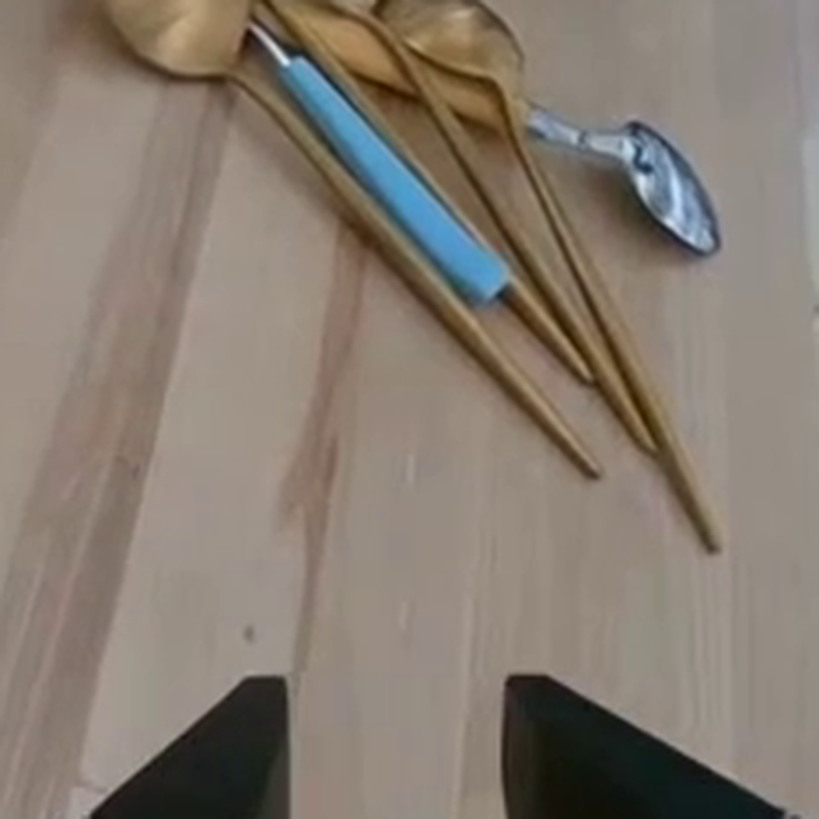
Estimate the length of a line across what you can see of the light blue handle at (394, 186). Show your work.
Actual size ≈ 8.7 cm
Edge pixels: (281, 69), (497, 293)
Size in pixels = √((497 − 281)² + (293 − 69)²) = 311 px
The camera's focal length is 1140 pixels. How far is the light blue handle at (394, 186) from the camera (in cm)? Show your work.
Distance from the camera = focal length × actual size / size in pixels = 1140 × 8.7 / 311 = 31.9 cm
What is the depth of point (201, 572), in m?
0.256
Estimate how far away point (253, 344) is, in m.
0.285
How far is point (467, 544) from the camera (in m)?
0.296
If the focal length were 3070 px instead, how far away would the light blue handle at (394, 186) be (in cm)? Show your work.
Distance from the camera = focal length × actual size / size in pixels = 3070 × 8.7 / 311 = 85.9 cm
